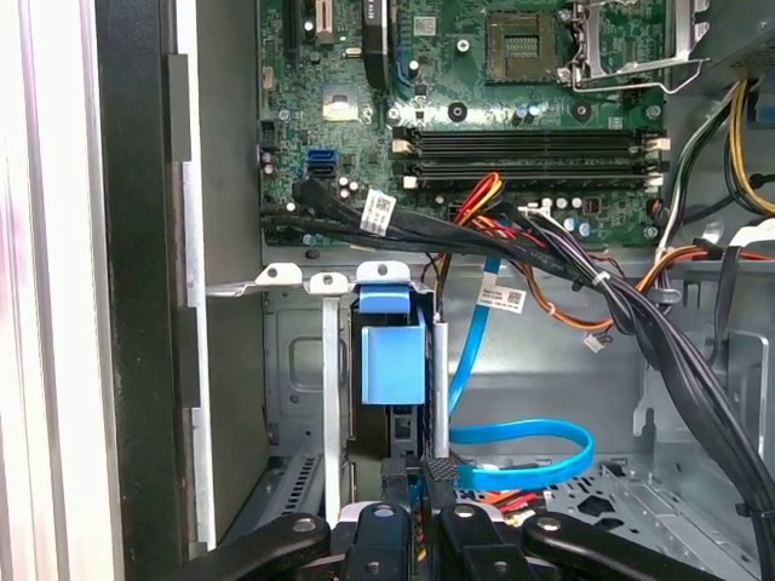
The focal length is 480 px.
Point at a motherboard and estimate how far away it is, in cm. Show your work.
Pixel: (407, 99)
Opposite edges: (258, 122), (661, 122)
Size in pixels = 661 - 258 = 403 px
Actual size ≈ 24.2 cm
Depth = focal length × actual size / size in pixels = 480 × 24.2 / 403 = 28.8 cm
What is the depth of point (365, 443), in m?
0.166
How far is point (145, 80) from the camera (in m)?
0.138
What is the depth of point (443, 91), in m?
0.289
